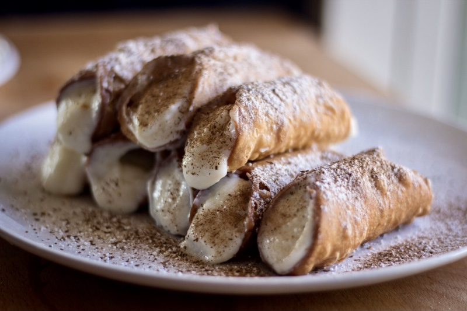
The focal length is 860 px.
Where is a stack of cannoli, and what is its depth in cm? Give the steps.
Pixel: (226, 153)
Endpoints: (56, 101), (427, 212)
Apparent span = sqrt((427 - 56)^2 + (212 - 101)^2) = 387 px
Physical span ≈ 18.0 cm
Depth = focal length * physical span / apparent span = 860 * 18.0 / 387 = 40.0 cm
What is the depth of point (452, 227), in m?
0.41
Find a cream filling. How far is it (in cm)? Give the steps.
Pixel: (288, 230)
Endpoints: (275, 271), (304, 178)
Apparent span = sqrt((304 - 275)^2 + (271 - 178)^2) = 97 px
Physical span ≈ 4.0 cm
Depth = focal length * physical span / apparent span = 860 * 4.0 / 97 = 35.5 cm
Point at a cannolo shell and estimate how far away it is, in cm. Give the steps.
Pixel: (194, 83)
Endpoints: (118, 115), (288, 60)
Apparent span = sqrt((288 - 118)^2 + (115 - 60)^2) = 179 px
Physical span ≈ 8.6 cm
Depth = focal length * physical span / apparent span = 860 * 8.6 / 179 = 41.3 cm
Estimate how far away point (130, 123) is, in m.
0.41
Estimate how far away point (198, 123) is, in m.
0.39
